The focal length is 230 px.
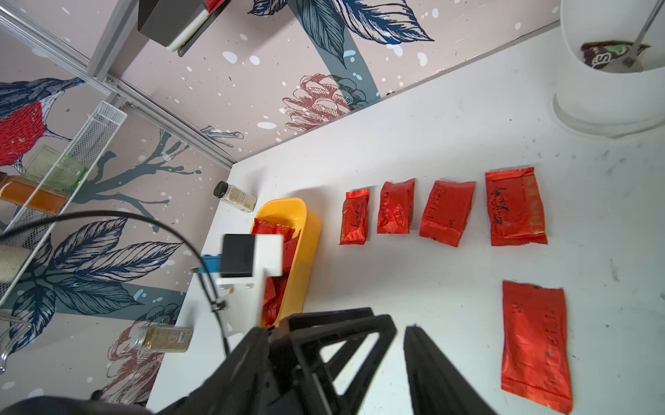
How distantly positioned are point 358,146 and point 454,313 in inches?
13.96

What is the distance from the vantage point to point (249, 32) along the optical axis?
518 mm

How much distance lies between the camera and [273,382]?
148 mm

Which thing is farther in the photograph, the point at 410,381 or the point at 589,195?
the point at 589,195

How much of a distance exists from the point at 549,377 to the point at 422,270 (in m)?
0.16

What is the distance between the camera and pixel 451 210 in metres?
0.34

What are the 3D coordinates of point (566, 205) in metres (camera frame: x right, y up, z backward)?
(0.283, 0.000, -0.282)

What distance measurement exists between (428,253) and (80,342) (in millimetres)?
817

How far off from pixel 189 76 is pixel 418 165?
0.64 metres

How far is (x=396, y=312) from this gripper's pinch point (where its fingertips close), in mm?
280

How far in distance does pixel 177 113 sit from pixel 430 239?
823 mm

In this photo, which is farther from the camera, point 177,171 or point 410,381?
point 177,171

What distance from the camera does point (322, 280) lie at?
43.6cm

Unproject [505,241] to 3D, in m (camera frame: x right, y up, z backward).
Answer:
(0.215, -0.042, -0.290)

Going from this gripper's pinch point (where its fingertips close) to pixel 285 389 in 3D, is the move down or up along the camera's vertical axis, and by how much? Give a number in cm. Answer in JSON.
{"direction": "down", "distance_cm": 5.7}

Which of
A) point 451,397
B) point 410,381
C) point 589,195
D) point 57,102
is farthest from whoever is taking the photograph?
point 57,102

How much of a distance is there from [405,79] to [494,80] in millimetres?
197

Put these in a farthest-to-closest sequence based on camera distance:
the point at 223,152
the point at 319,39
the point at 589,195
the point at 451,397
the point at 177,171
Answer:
the point at 223,152 → the point at 177,171 → the point at 319,39 → the point at 589,195 → the point at 451,397

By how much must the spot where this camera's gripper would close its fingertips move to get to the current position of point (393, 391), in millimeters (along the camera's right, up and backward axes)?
(79, -176, -209)

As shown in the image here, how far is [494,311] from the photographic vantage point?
0.28 meters

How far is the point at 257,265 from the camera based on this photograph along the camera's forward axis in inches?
6.99

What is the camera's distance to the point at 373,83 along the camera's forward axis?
0.57m

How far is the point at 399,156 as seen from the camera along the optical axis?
45.3 cm

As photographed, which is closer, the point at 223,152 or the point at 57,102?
the point at 57,102

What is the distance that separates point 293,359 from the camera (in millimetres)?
148

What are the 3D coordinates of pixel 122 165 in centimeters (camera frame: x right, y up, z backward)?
(-59.7, 10.4, -65.8)

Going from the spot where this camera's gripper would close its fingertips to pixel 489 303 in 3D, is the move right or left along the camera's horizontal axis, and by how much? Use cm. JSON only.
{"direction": "right", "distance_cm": 19.1}
